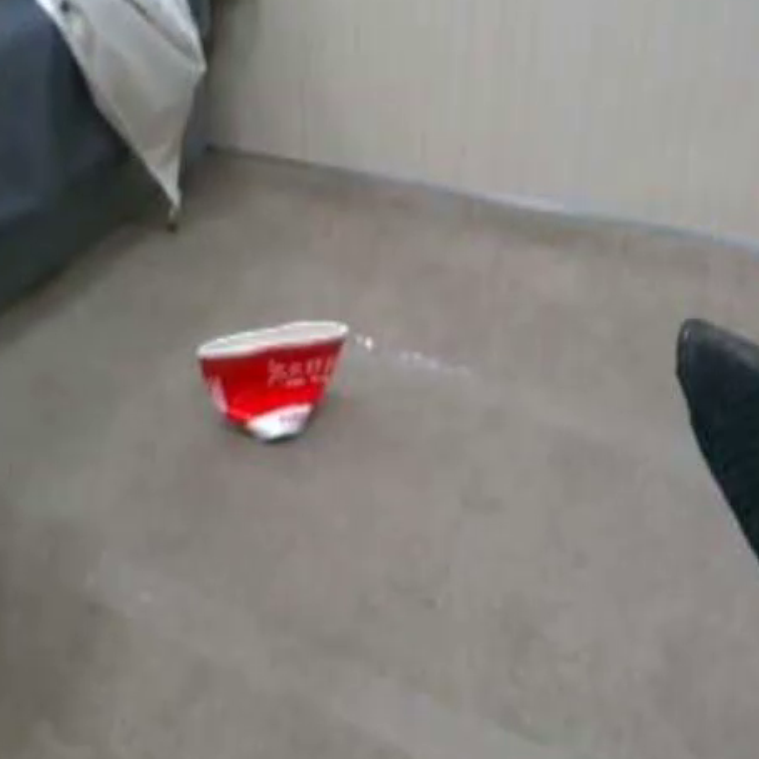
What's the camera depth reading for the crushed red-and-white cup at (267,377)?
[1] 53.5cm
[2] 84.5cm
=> [2]
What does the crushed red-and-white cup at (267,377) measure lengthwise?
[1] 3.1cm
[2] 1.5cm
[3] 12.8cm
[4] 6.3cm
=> [3]
